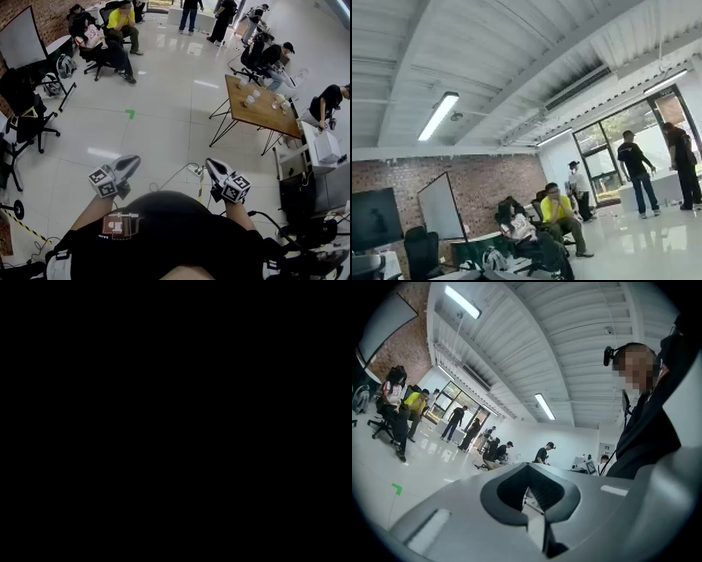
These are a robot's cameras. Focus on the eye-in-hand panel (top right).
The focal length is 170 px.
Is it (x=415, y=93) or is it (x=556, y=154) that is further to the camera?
(x=556, y=154)

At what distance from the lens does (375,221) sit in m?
1.393

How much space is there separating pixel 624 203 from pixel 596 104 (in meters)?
2.789

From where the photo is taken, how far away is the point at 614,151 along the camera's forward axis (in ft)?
17.557

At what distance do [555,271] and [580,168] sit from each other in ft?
14.543

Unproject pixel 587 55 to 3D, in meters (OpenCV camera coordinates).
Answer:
(1.030, -1.410, 2.955)

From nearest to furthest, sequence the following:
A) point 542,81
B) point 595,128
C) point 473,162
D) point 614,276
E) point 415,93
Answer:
1. point 614,276
2. point 415,93
3. point 542,81
4. point 473,162
5. point 595,128

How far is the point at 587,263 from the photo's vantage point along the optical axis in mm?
1970

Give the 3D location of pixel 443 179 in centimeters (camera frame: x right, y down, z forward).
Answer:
(-106.7, 47.8, 202.4)

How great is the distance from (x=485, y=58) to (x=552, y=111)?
1.782m

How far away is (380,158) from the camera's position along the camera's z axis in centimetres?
234.4

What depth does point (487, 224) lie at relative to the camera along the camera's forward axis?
11.504 ft

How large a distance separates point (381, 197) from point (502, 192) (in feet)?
10.031

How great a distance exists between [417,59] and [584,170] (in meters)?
5.381

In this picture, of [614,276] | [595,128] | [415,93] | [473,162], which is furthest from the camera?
[595,128]

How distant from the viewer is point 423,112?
2.553 m

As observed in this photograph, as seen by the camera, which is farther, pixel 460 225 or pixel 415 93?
pixel 415 93

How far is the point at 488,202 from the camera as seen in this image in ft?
12.555

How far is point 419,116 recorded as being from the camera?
2594 millimetres

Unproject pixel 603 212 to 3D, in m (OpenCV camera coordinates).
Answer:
(2.207, 1.886, 4.562)

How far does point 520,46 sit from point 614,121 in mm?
4199

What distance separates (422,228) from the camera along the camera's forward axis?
157.0cm

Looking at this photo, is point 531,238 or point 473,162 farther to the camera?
point 473,162
